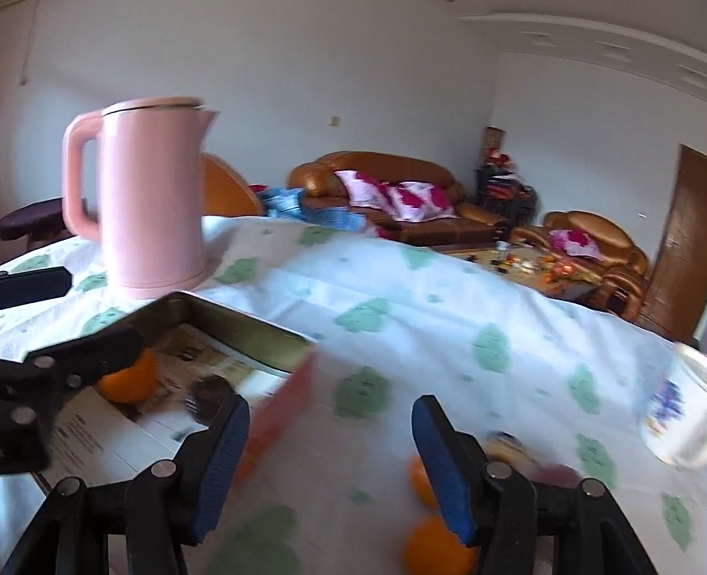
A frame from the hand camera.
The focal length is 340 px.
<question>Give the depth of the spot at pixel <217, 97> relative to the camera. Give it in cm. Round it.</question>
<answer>207 cm from the camera.</answer>
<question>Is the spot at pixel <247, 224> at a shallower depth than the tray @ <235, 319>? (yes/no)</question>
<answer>No.</answer>
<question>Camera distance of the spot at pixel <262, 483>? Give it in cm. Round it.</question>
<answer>It's about 18 cm away.</answer>
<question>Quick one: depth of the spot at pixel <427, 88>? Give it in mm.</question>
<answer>Depth: 3210 mm.</answer>
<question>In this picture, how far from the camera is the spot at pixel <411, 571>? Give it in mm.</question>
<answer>Its depth is about 125 mm.</answer>
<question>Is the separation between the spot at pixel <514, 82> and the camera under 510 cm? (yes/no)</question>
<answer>Yes.</answer>
